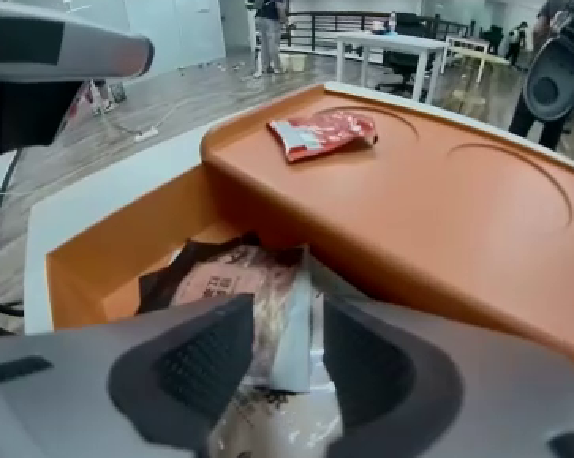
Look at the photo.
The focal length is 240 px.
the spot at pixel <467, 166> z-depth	12 cm
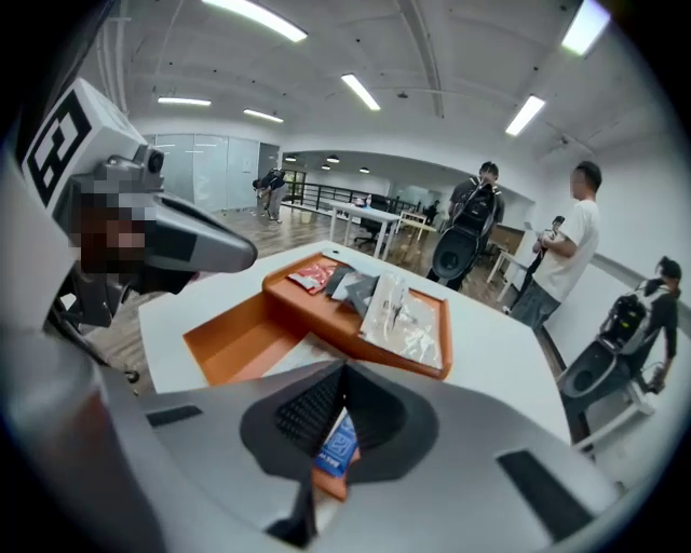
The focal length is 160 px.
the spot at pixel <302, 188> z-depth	519 cm
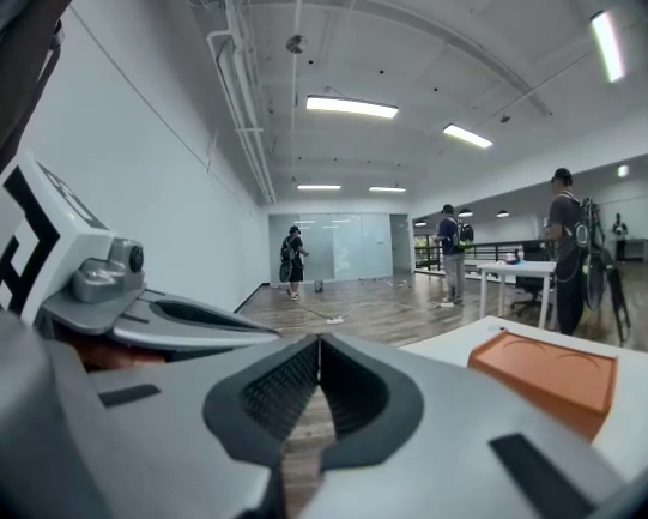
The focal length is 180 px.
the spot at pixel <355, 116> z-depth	287 cm
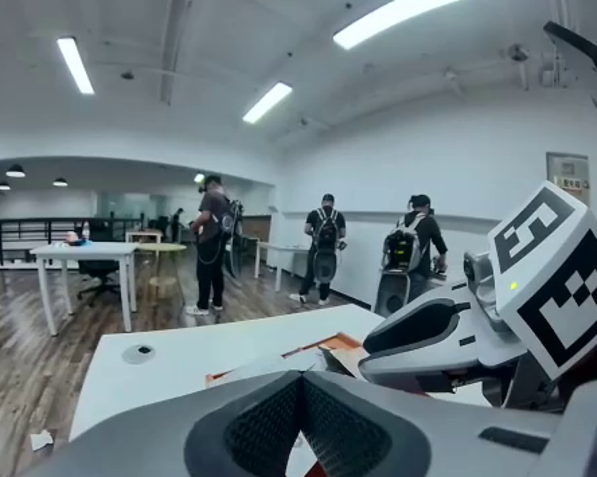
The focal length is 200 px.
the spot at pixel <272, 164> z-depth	480 cm
